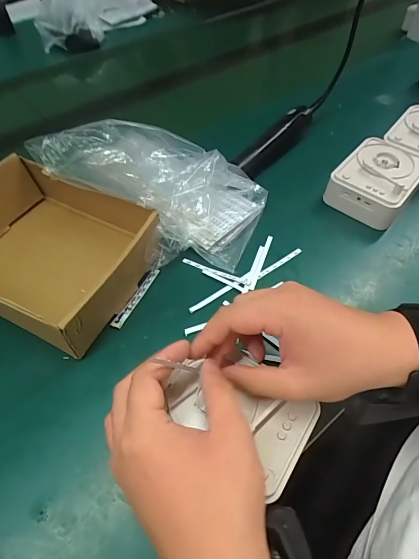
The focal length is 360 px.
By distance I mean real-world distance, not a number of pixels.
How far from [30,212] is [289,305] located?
38.7 centimetres

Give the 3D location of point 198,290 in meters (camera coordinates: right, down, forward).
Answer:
(-0.013, 0.013, 0.422)

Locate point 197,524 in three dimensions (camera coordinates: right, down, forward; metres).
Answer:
(-0.006, 0.132, 0.194)

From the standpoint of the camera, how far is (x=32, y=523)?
29.3 cm

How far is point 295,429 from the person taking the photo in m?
0.30

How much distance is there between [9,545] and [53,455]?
0.221 ft

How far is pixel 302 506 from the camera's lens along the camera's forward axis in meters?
0.35

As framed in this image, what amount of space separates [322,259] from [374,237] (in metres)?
0.08

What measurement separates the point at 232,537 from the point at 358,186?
1.361 ft

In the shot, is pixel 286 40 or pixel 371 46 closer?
pixel 371 46

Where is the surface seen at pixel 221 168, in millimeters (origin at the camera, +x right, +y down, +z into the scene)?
(16, -147, 477)

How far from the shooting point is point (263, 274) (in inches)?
17.12

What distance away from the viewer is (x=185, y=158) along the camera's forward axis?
48.2cm

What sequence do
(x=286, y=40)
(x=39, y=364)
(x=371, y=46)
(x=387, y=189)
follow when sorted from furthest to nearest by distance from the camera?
(x=286, y=40) > (x=371, y=46) > (x=387, y=189) > (x=39, y=364)

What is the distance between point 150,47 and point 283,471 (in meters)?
1.00

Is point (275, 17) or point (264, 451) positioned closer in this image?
point (264, 451)

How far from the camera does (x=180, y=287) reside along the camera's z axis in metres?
0.43

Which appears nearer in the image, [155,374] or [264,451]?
[155,374]

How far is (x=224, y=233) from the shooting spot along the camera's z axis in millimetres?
459

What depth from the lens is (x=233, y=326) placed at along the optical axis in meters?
0.28

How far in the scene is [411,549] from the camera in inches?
10.89

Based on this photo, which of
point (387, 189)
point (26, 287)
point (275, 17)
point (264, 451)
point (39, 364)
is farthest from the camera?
point (275, 17)
